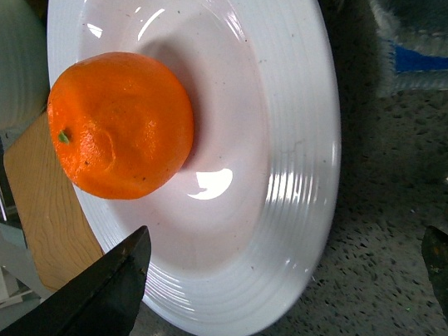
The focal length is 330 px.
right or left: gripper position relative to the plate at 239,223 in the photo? Right
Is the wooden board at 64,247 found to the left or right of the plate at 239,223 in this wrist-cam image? Left
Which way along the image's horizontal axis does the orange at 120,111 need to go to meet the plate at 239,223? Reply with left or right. Right
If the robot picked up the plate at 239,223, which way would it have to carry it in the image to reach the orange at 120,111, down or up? Up
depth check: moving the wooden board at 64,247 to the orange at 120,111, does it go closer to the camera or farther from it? Closer
